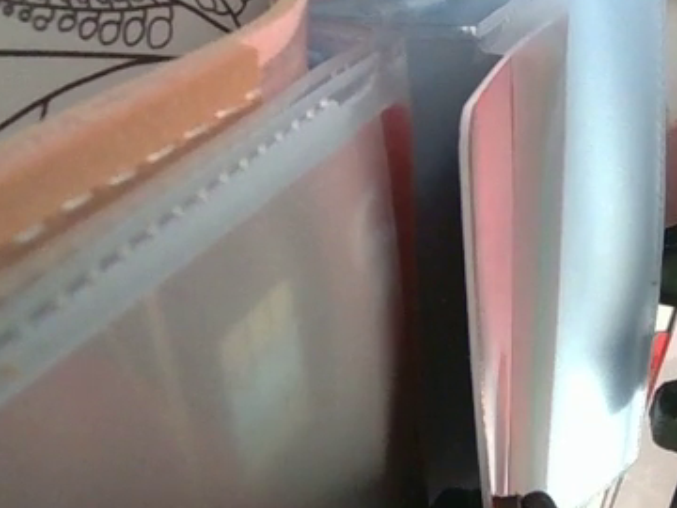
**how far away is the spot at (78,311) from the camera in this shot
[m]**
0.070 meters

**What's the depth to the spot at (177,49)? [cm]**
7.6 centimeters

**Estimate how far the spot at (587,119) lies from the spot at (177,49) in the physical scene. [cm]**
6.1 centimeters

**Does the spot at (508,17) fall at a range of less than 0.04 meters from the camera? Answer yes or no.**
No

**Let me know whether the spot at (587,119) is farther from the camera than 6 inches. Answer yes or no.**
No

